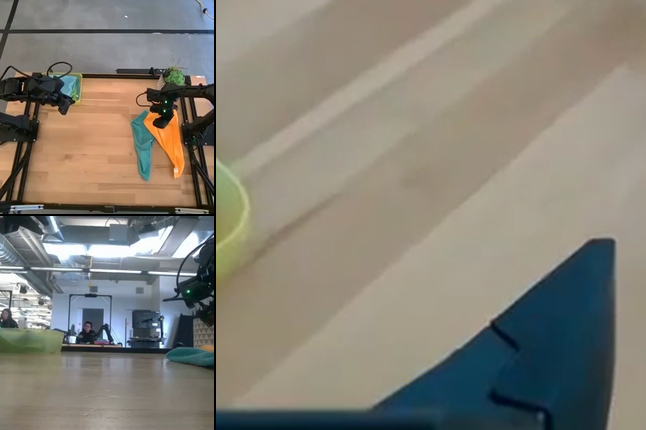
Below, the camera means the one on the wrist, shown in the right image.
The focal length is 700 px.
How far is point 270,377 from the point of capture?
1.229ft

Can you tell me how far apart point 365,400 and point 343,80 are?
6.94 inches

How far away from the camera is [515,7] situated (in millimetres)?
451

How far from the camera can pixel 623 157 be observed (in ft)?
1.416

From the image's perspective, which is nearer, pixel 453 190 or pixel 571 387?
pixel 571 387

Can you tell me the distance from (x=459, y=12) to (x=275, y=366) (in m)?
0.231

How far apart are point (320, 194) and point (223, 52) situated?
0.095 m

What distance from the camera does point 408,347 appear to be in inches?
15.18

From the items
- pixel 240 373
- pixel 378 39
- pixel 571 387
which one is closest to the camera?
pixel 571 387

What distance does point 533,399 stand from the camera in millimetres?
61

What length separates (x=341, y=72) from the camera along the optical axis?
1.386 feet

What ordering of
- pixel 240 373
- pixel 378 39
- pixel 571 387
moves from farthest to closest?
pixel 378 39 > pixel 240 373 > pixel 571 387

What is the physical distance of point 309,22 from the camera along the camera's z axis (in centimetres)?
42.8

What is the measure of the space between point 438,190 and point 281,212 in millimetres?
82

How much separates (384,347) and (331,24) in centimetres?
18.8

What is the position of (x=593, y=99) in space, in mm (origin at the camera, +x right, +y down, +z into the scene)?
(104, -74, 441)

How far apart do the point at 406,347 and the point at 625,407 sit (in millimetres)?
126

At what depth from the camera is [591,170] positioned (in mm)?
426

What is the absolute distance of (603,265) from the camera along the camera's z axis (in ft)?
0.296

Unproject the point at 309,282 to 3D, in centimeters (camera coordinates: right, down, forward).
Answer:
(-5.8, 3.4, 38.9)

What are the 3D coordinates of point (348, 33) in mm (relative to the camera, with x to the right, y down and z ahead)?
(-46, -107, 430)

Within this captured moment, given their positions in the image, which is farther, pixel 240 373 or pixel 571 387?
pixel 240 373
